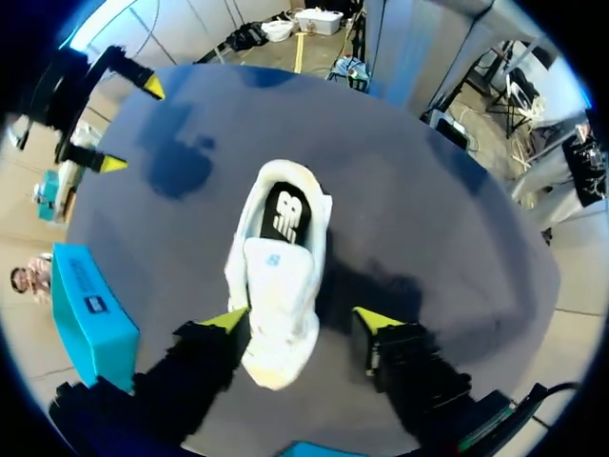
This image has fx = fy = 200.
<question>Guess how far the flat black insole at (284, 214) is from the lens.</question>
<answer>Roughly 24.0 centimetres from the viewpoint.</answer>
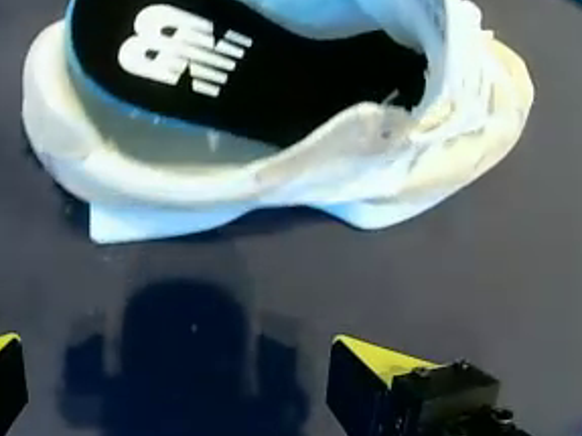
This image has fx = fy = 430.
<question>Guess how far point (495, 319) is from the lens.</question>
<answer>Roughly 26.6 centimetres from the viewpoint.</answer>
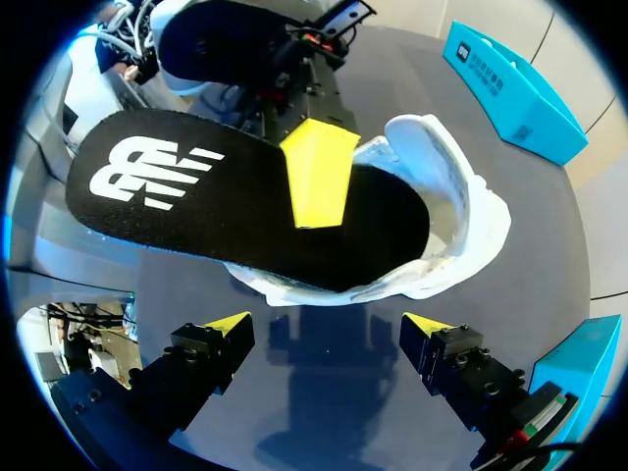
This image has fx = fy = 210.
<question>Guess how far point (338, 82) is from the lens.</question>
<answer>Roughly 29.3 centimetres from the viewpoint.</answer>
